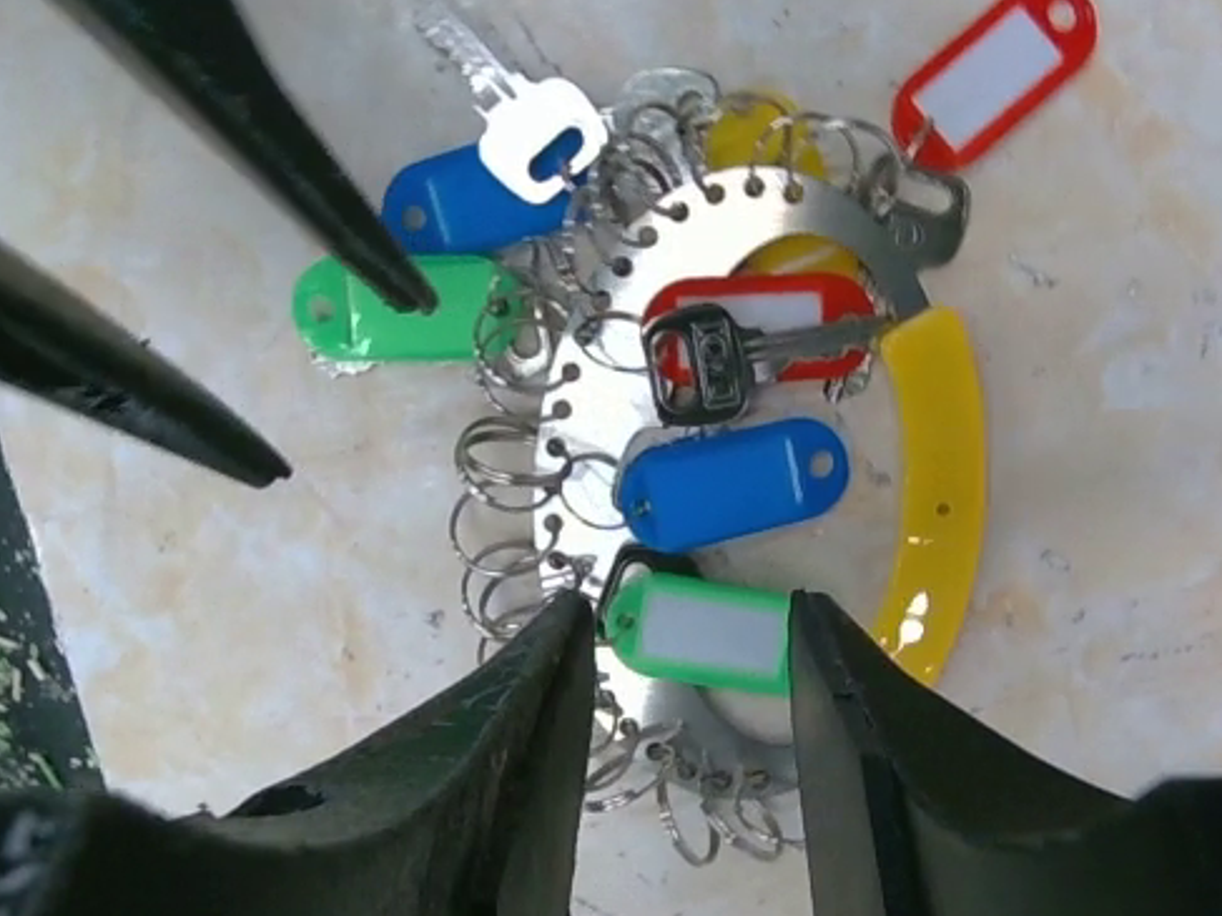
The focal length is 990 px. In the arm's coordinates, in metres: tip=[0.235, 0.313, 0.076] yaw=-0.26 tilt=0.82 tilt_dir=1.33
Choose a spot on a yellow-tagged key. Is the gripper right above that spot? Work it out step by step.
Yellow-tagged key: at (731, 146)
Where the gripper would land: (706, 555)
Offset right in the picture ≈ 0.004 m
Offset up in the picture ≈ 0.086 m
Picture right, in the arm's axes = (cos(yaw), sin(yaw)) = (cos(-0.26), sin(-0.26)) = (0.966, -0.257)
Picture up, in the arm's axes = (-sin(yaw), cos(yaw)) = (0.257, 0.966)
Move = offset right × picture right + offset up × picture up = 0.004 × (0.966, -0.257) + 0.086 × (0.257, 0.966) = (0.026, 0.082) m
Target = tip + move = (0.235, 0.313) + (0.026, 0.082) = (0.261, 0.395) m
Length of the move = √(0.026² + 0.082²) = 0.086 m
Lined up (within 0.02 m)? 0.086 ≥ 0.02, so no
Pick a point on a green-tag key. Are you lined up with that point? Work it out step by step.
Green-tag key: at (691, 631)
Where the gripper would land: (706, 555)
Offset right in the picture ≈ -0.003 m
Offset up in the picture ≈ -0.016 m
Picture right, in the arm's axes = (cos(yaw), sin(yaw)) = (cos(-0.26), sin(-0.26)) = (0.966, -0.257)
Picture up, in the arm's axes = (-sin(yaw), cos(yaw)) = (0.257, 0.966)
Move = offset right × picture right + offset up × picture up = -0.003 × (0.966, -0.257) + (-0.016) × (0.257, 0.966) = (-0.007, -0.015) m
Target = tip + move = (0.235, 0.313) + (-0.007, -0.015) = (0.228, 0.298) m
Length of the move = √((-0.007)² + (-0.015)²) = 0.017 m
Lined up (within 0.02 m)? 0.017 < 0.02, so yes
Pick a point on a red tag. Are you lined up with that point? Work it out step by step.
Red tag: at (1032, 41)
Where the gripper would land: (706, 555)
Offset right in the picture ≈ 0.067 m
Offset up in the picture ≈ 0.108 m
Picture right, in the arm's axes = (cos(yaw), sin(yaw)) = (cos(-0.26), sin(-0.26)) = (0.966, -0.257)
Picture up, in the arm's axes = (-sin(yaw), cos(yaw)) = (0.257, 0.966)
Move = offset right × picture right + offset up × picture up = 0.067 × (0.966, -0.257) + 0.108 × (0.257, 0.966) = (0.092, 0.087) m
Target = tip + move = (0.235, 0.313) + (0.092, 0.087) = (0.327, 0.400) m
Length of the move = √(0.092² + 0.087²) = 0.127 m
Lined up (within 0.02 m)? 0.127 ≥ 0.02, so no
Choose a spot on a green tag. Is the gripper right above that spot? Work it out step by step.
Green tag: at (340, 317)
Where the gripper would land: (706, 555)
Offset right in the picture ≈ -0.078 m
Offset up in the picture ≈ 0.050 m
Picture right, in the arm's axes = (cos(yaw), sin(yaw)) = (cos(-0.26), sin(-0.26)) = (0.966, -0.257)
Picture up, in the arm's axes = (-sin(yaw), cos(yaw)) = (0.257, 0.966)
Move = offset right × picture right + offset up × picture up = -0.078 × (0.966, -0.257) + 0.050 × (0.257, 0.966) = (-0.062, 0.068) m
Target = tip + move = (0.235, 0.313) + (-0.062, 0.068) = (0.173, 0.381) m
Length of the move = √((-0.062)² + 0.068²) = 0.092 m
Lined up (within 0.02 m)? 0.092 ≥ 0.02, so no
